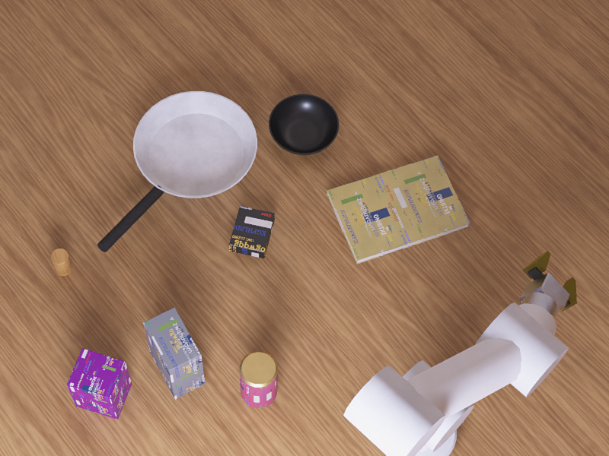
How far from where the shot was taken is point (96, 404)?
213.5 cm

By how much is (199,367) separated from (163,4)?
33.46 inches

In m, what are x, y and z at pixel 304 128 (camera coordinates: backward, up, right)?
(-2.452, 0.198, 0.001)

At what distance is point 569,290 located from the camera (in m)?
2.089

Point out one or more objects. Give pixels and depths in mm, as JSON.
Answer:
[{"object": "box", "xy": [100, 383], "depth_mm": 2084}]

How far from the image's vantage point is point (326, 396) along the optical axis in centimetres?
221.0

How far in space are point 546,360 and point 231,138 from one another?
836mm

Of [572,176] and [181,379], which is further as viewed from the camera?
[572,176]

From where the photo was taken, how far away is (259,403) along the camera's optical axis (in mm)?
2167

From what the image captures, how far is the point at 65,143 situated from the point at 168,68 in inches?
10.37

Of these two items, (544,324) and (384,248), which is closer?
(544,324)

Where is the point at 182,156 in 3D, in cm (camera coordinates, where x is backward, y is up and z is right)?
(-241.6, 14.1, -24.0)

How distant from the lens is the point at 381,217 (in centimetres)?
235.3

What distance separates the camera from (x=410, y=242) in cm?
233.1

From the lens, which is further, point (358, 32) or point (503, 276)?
point (358, 32)

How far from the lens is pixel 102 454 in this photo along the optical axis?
215.1 cm

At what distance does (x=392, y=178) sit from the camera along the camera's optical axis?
239.1 centimetres

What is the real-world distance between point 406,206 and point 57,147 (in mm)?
693
